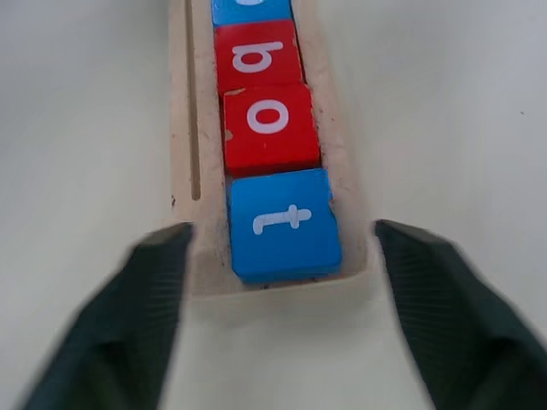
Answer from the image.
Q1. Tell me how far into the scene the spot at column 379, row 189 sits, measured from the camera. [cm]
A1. 12.8

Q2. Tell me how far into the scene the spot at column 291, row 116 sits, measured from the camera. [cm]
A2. 11.4

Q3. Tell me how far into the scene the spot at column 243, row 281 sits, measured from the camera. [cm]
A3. 9.9

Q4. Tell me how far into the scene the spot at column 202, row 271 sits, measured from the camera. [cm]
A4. 10.6

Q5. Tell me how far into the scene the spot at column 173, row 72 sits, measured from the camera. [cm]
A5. 13.6

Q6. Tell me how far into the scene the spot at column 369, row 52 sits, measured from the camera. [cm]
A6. 15.4

